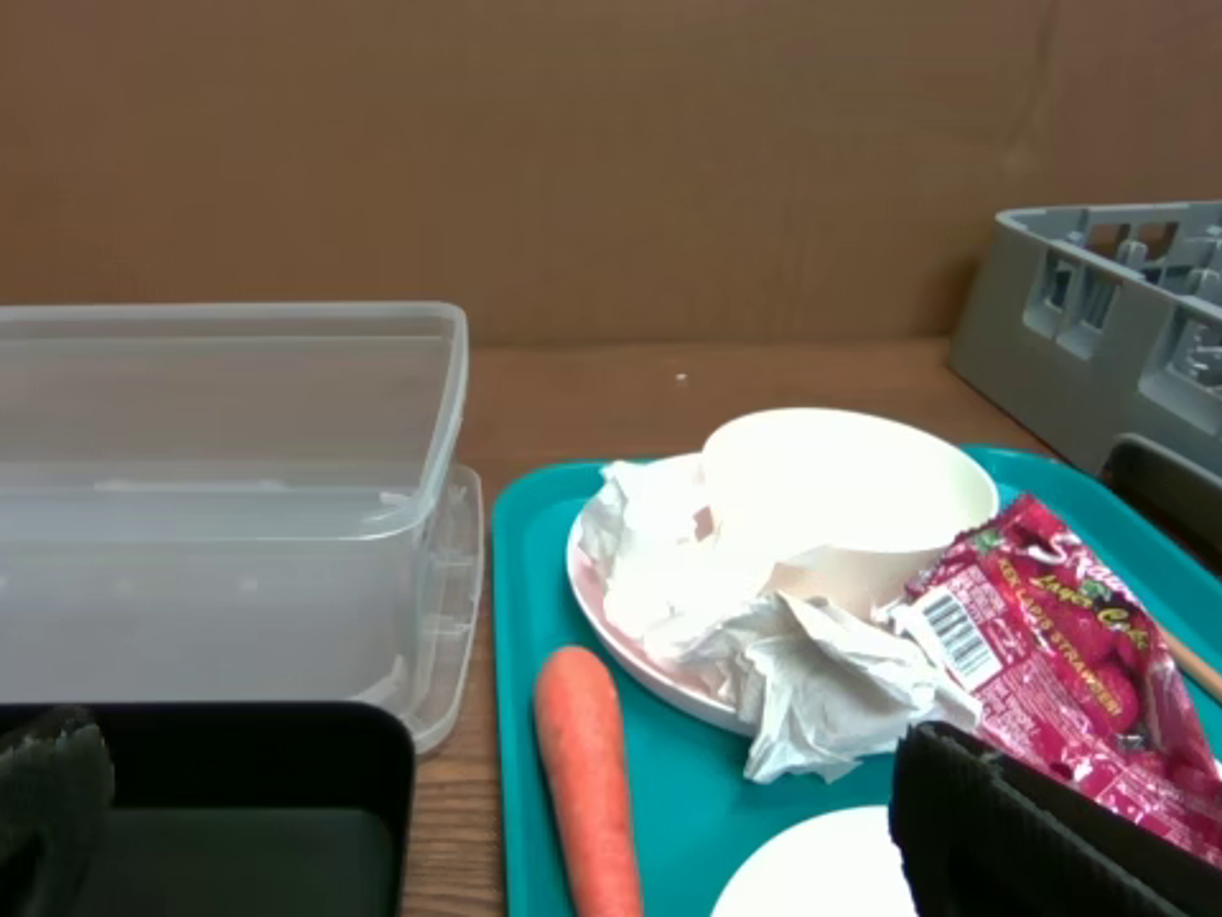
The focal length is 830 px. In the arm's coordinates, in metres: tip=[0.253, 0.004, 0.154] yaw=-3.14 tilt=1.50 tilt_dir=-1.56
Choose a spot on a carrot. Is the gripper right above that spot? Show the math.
Carrot: pixel (579, 704)
Going straight down, the gripper lands: below the picture
Offset right in the picture ~ 0.024 m
Offset up in the picture ~ 0.138 m
Picture right, in the arm's axes = (cos(yaw), sin(yaw)) = (cos(-3.14), sin(-3.14)) = (-1.000, -0.002)
Picture up, in the arm's axes = (-sin(yaw), cos(yaw)) = (0.002, -1.000)
Move = offset right * picture right + offset up * picture up = 0.024 * (-1.000, -0.002) + 0.138 * (0.002, -1.000) = (-0.024, -0.138) m
Goal = tip + move = (0.253, 0.004) + (-0.024, -0.138) = (0.229, -0.134) m
Length of the move = sqrt((-0.024)**2 + (-0.138)**2) = 0.140 m
Lined up (within 0.02 m)? 0.140 >= 0.02, so no
